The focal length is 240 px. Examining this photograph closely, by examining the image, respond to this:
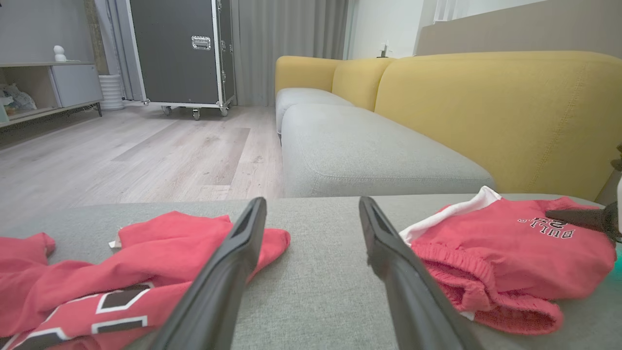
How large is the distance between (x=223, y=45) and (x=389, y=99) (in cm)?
181.3

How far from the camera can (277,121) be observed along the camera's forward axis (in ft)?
6.044

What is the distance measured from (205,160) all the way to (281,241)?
53.55 inches

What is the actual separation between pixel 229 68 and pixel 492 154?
2.666m

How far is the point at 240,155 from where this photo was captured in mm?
1559

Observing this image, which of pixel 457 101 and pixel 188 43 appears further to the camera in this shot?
pixel 188 43

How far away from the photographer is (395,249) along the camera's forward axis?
0.076m

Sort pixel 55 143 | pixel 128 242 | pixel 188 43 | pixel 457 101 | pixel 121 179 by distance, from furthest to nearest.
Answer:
pixel 188 43
pixel 55 143
pixel 121 179
pixel 457 101
pixel 128 242

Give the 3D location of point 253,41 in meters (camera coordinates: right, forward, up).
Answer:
(-0.740, 3.015, 1.861)

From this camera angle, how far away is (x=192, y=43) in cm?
202.4

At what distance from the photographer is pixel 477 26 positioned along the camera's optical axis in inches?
45.05

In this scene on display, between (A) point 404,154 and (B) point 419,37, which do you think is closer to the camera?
(A) point 404,154

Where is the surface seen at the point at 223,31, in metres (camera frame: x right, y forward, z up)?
(-0.853, 2.268, 1.503)

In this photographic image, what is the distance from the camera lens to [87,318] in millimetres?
134

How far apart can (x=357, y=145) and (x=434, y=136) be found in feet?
1.540

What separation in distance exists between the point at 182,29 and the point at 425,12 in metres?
1.909

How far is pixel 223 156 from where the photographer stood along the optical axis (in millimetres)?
1517

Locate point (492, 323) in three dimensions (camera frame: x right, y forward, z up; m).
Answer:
(0.143, 0.183, -0.109)

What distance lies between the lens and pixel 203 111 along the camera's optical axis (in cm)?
265.8

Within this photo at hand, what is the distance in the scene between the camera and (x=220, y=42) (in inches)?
84.24

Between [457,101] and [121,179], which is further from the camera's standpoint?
[121,179]

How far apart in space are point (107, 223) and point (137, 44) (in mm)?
2403

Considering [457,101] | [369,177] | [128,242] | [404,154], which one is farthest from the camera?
[457,101]
